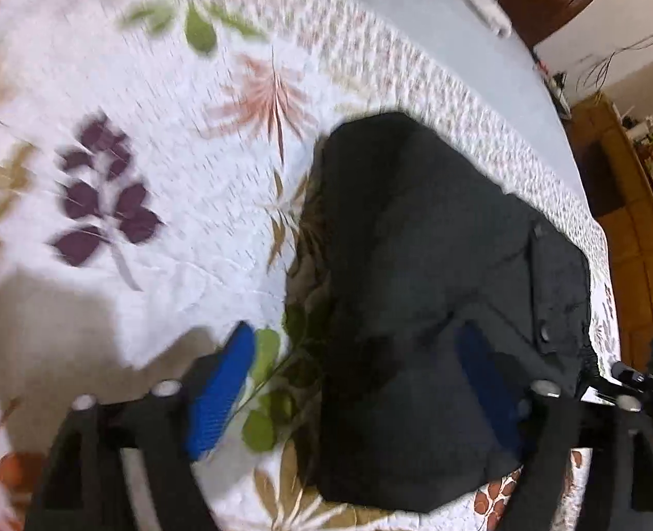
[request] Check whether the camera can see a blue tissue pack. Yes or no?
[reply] no
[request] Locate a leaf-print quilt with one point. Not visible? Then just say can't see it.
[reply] <138, 154>
